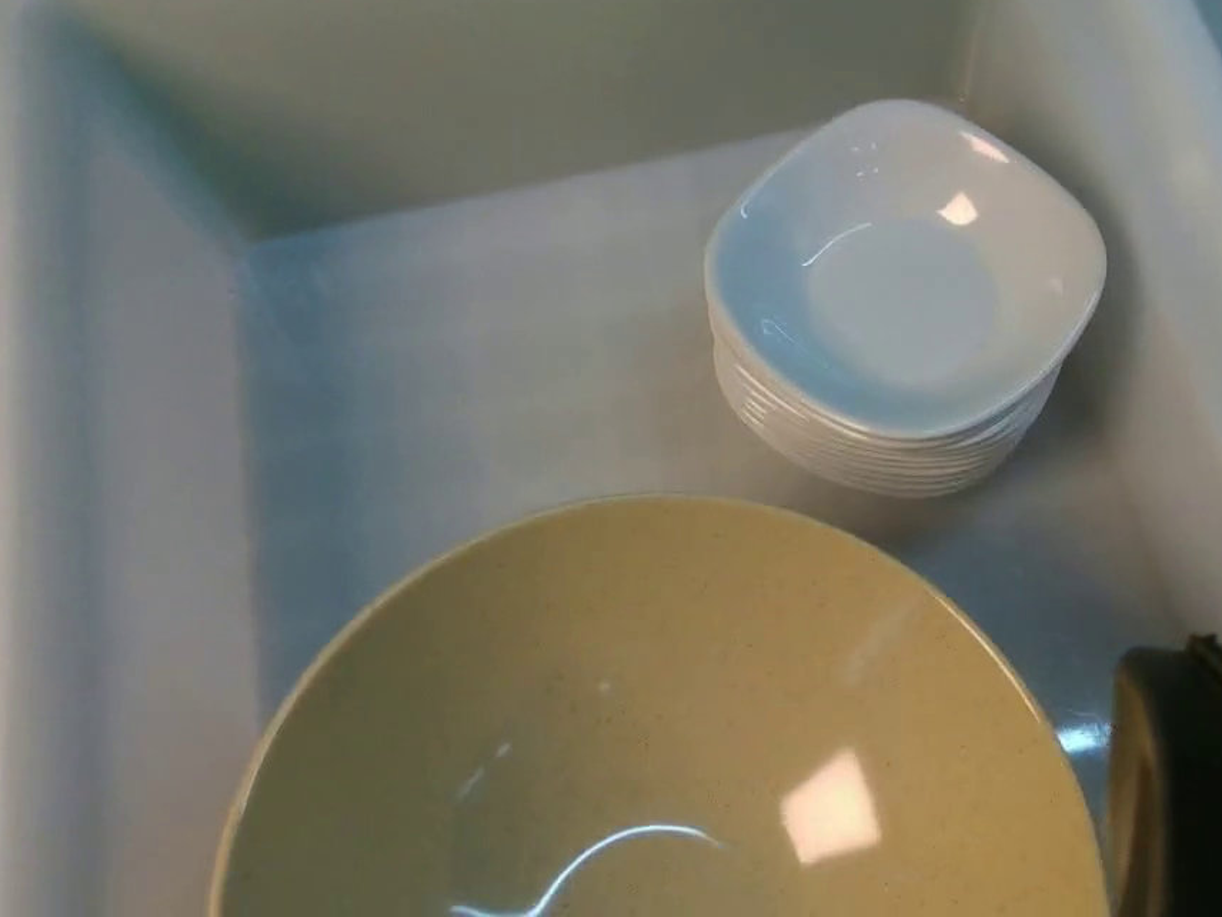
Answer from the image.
For my lab report, what is the width of the white plate at [904, 257]?
126 mm
What depth does the camera see the white plate at [904, 257] at?
473 mm
